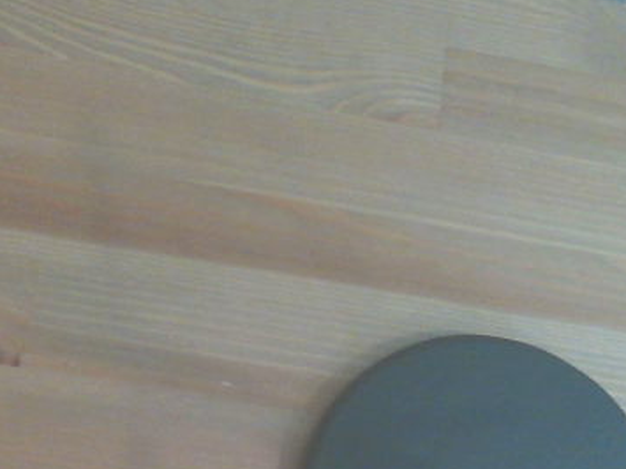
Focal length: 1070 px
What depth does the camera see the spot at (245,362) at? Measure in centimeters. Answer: 43.9 centimeters.
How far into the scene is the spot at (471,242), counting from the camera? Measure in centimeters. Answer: It's 47.8 centimeters away.
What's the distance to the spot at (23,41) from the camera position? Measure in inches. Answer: It's 18.3 inches away.
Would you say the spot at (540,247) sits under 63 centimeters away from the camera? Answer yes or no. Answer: yes
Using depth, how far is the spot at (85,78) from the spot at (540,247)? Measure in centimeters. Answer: Somewhere around 21.4 centimeters.
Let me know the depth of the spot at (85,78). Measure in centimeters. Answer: Its depth is about 46.4 centimeters.
